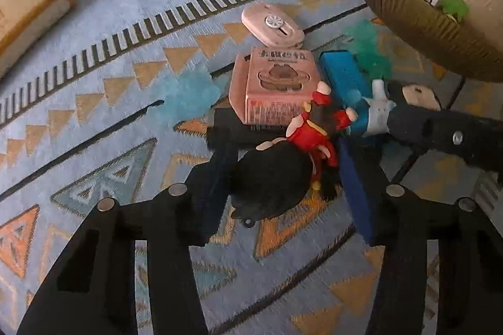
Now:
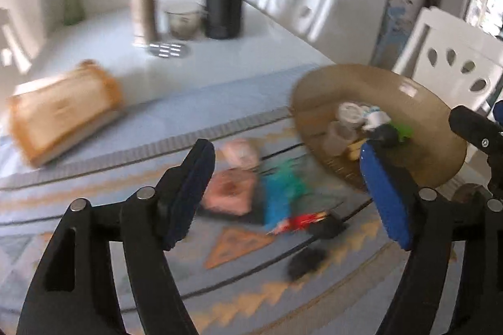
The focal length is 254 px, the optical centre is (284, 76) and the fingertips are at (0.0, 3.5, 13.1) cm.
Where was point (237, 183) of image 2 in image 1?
[284, 67]
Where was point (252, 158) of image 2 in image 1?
[291, 29]
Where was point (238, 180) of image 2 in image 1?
[285, 61]
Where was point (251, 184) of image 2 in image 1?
[309, 66]
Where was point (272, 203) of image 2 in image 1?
[346, 95]
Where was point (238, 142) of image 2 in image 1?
[262, 9]
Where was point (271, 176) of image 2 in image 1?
[329, 56]
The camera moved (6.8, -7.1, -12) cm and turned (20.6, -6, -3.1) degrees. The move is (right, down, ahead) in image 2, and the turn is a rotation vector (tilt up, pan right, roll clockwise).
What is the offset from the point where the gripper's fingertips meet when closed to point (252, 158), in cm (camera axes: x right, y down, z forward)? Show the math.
Same point in image 1: (291, 29)
Lens distortion: small
Corrected for the turn = (291, 29) rotated by (-20.6, 6, 3.1) degrees = (318, 123)
Disparity in x = 318 - 252 = 66 px
Pixels from centre = 318 - 284 = 34 px
Depth = (focal length * move right - pixels from centre * move ahead) / disparity = (254 * 6.8 - 34 * (-12)) / 66 = (1727.2 - (-408)) / 66 = 2135.2 / 66 = 32.4 cm
Right of the camera ~ -4.3 cm
Down from the camera ~ 10.9 cm
Offset = (right, down, depth) - fingertips = (-4.3, 10.9, 32.4) - (0.0, 3.5, 13.1) = (-4.3, 7.4, 19.3) cm
Between the fingers? no
